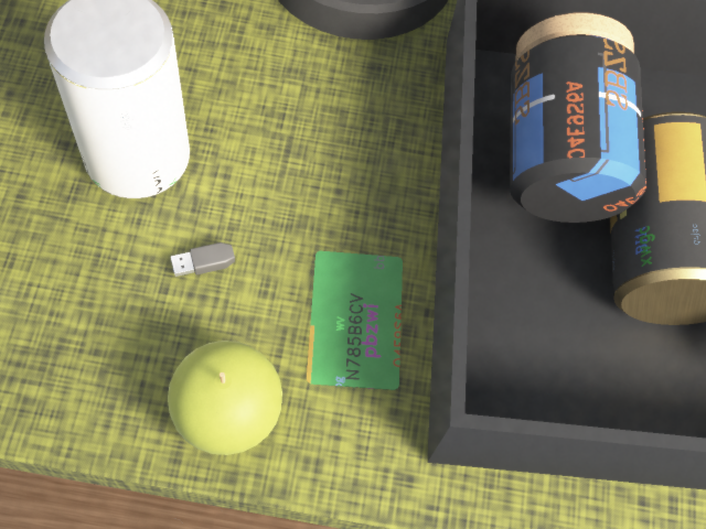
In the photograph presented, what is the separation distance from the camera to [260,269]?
571 mm

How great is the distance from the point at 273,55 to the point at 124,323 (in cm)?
21.5

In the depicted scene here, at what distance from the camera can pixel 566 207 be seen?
1.772 feet

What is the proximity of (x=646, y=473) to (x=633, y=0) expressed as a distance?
0.296m

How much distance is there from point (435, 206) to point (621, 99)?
0.138m

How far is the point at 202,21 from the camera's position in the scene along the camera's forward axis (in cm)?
64.8

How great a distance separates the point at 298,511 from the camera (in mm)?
512

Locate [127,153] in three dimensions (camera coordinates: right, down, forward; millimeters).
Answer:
(-128, -63, 533)

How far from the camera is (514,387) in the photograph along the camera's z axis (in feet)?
1.797

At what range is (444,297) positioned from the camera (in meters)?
0.531

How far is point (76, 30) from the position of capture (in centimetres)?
48.7

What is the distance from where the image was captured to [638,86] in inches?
20.96

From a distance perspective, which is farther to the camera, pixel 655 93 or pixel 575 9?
pixel 655 93

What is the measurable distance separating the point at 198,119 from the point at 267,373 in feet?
0.662

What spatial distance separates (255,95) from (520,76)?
0.596 feet

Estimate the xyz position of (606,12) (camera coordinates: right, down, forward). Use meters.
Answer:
(0.165, -0.164, 0.609)

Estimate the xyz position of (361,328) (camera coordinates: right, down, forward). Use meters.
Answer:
(0.005, 0.038, 0.558)

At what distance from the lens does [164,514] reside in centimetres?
113.5

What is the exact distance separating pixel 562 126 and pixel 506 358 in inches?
5.56
